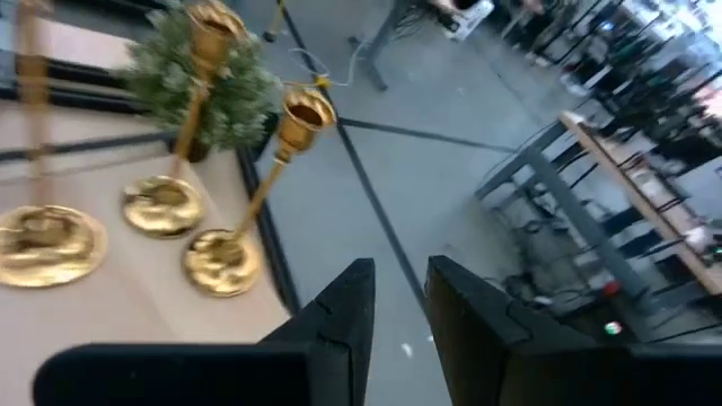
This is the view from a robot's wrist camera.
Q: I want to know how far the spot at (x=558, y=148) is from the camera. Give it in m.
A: Roughly 2.49 meters from the viewpoint.
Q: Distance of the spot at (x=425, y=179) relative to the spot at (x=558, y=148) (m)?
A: ~0.94 meters
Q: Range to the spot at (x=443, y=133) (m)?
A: Roughly 3.10 meters.
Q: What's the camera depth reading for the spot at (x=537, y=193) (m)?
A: Close to 2.82 meters.
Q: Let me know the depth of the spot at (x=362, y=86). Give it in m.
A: 2.85 meters.
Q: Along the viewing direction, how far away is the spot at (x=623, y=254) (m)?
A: 2.19 meters.
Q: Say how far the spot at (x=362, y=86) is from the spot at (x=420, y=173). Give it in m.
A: roughly 0.87 meters
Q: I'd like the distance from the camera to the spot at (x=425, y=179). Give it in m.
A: The camera is 2.52 meters from the spot at (x=425, y=179).
